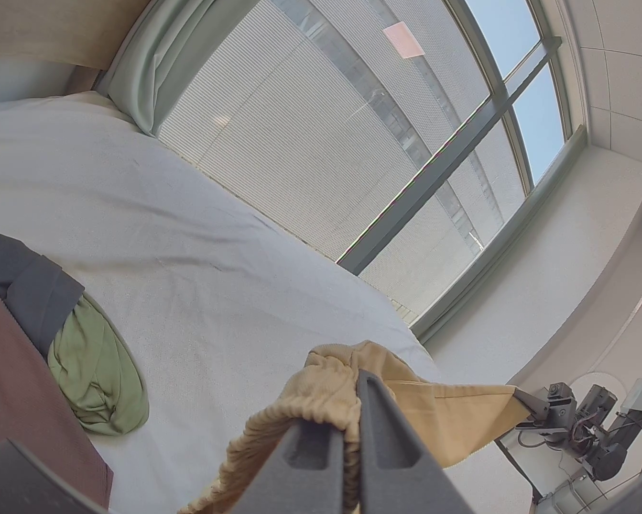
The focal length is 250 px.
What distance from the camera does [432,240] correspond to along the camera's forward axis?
1714 mm

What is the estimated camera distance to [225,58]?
84.1cm

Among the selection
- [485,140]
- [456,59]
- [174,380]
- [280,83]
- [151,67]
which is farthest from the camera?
[485,140]

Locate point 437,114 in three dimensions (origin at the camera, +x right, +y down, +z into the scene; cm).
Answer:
(71.5, -89.1, 129.7)

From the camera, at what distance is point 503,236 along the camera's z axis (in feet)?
5.809

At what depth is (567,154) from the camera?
1.546m

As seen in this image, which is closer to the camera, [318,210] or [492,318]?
[318,210]

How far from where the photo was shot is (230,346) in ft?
1.324

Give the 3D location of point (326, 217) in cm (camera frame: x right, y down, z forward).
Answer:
(3.2, -23.4, 144.1)

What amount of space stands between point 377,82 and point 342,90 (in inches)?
8.15

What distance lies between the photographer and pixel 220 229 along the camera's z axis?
0.711m

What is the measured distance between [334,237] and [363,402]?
4.839ft

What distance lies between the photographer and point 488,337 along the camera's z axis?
169.7 centimetres

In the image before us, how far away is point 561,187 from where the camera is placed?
161.1 centimetres

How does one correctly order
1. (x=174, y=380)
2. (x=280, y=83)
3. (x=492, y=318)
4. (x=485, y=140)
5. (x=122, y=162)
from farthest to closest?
(x=492, y=318)
(x=485, y=140)
(x=280, y=83)
(x=122, y=162)
(x=174, y=380)

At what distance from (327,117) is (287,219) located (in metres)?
0.585

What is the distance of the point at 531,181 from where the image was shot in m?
1.774

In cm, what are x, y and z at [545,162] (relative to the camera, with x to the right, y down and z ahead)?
(217.5, -91.4, 173.3)

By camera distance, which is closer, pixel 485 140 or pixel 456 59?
pixel 456 59

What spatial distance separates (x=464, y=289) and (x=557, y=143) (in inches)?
72.37

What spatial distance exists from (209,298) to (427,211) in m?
1.485

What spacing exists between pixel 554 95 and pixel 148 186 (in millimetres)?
2969
